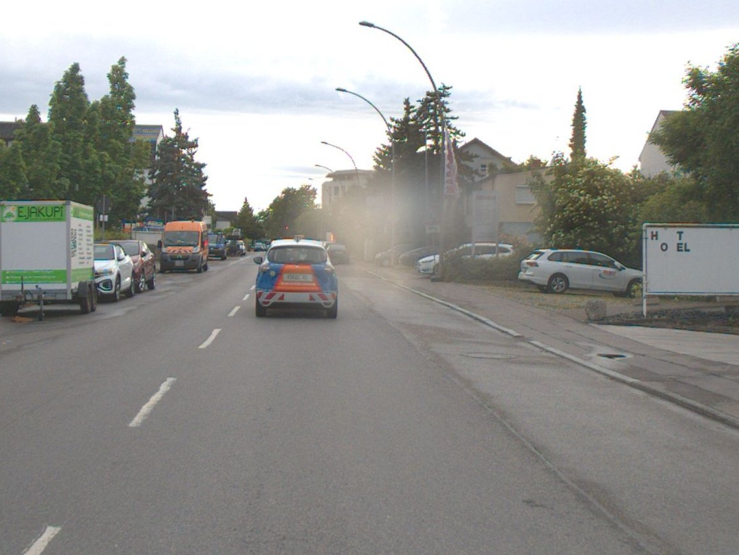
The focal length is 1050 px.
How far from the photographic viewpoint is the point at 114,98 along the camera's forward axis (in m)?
55.0

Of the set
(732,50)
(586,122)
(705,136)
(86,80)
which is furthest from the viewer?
(586,122)

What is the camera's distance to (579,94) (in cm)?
7433

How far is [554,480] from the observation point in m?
7.12

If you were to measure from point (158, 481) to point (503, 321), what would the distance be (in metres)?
15.9

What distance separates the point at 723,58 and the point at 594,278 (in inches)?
320

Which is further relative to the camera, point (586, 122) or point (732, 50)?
point (586, 122)

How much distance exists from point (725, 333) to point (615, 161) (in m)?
26.1

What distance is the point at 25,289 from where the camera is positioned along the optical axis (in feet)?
71.0

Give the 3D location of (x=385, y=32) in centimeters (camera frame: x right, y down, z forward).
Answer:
(66, -949, 4258)

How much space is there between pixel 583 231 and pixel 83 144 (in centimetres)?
2126

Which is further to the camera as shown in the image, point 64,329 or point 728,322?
point 728,322

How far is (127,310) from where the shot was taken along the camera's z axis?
23889mm

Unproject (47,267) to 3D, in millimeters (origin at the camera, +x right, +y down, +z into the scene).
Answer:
(-6753, -202, 21717)

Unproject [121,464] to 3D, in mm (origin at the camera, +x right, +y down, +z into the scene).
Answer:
(-1703, 1223, 7183)

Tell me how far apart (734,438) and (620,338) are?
9894 millimetres

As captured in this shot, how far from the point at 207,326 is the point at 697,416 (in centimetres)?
1064

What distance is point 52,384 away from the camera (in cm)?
1146

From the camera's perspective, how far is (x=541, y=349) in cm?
1675

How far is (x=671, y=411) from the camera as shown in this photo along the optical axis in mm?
10679

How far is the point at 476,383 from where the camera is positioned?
12.3 meters

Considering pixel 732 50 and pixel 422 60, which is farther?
pixel 422 60

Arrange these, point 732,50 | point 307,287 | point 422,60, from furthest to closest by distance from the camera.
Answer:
point 422,60, point 732,50, point 307,287
